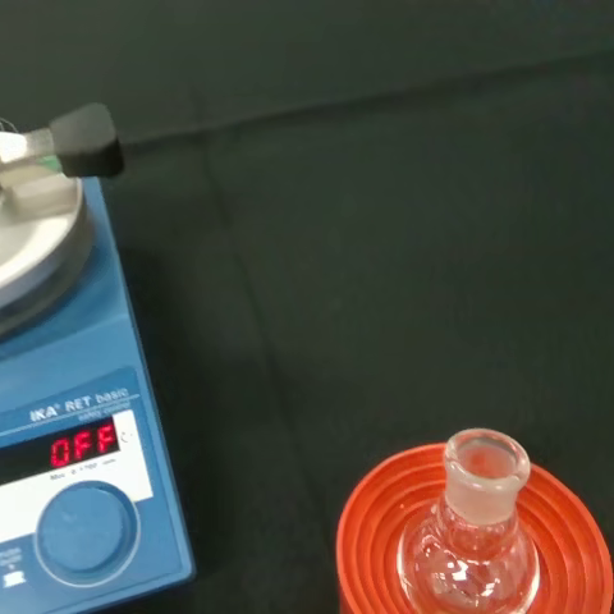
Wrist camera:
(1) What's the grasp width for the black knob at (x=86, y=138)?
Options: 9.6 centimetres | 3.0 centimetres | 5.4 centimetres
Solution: 3.0 centimetres
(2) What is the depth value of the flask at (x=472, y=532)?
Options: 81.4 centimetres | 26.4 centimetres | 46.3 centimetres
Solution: 26.4 centimetres
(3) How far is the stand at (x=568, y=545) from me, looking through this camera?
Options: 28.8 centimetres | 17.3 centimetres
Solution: 28.8 centimetres
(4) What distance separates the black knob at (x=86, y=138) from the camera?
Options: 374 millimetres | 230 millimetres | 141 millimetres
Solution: 374 millimetres
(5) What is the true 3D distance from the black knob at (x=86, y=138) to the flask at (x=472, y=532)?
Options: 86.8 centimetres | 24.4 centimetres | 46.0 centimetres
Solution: 24.4 centimetres
